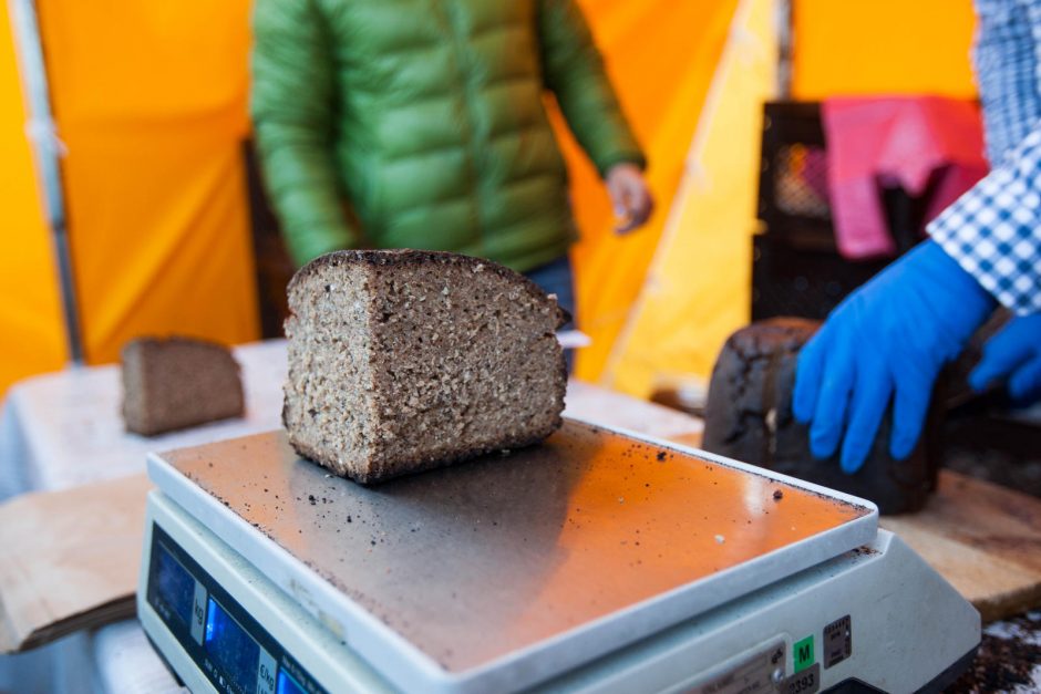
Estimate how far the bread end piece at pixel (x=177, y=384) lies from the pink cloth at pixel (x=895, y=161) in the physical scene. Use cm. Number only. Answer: 92
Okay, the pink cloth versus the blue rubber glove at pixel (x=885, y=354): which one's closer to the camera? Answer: blue rubber glove
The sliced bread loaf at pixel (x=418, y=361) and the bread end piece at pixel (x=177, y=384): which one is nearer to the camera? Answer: sliced bread loaf
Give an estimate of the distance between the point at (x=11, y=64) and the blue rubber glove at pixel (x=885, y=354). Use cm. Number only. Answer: 124
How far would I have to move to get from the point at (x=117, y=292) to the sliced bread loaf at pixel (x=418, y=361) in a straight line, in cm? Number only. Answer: 122
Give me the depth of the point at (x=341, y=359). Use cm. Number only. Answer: 78
